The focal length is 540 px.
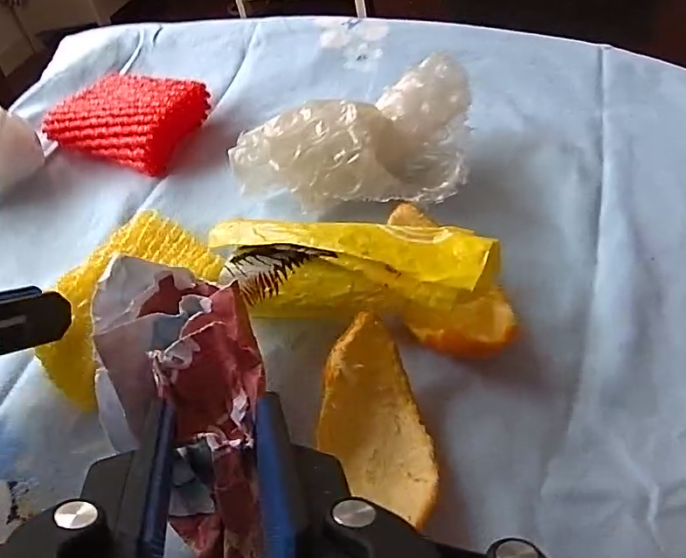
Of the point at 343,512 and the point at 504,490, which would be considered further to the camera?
the point at 504,490

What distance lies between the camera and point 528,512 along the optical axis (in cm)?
14.1

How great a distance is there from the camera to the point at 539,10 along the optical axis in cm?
111.2

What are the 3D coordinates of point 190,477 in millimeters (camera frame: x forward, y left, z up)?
(119, 35, -48)

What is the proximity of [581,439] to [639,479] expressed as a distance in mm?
24

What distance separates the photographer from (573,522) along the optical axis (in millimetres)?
136

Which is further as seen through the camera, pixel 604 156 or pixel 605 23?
pixel 605 23

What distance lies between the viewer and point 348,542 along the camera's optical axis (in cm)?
7.7

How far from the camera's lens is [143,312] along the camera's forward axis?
0.471 ft

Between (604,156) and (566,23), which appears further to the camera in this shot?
(566,23)

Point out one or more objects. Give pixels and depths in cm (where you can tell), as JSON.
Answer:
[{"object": "yellow plastic bag", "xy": [368, 261], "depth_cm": 16.5}, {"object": "red foam net", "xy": [130, 122]}]

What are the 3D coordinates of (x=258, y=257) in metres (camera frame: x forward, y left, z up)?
(0.174, 0.027, 0.007)

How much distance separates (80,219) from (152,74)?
0.13m

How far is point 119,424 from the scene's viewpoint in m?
0.13

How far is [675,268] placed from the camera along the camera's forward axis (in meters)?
0.19

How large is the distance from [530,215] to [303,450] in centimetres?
15.1

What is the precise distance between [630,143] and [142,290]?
22.8 cm

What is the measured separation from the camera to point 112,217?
0.24m
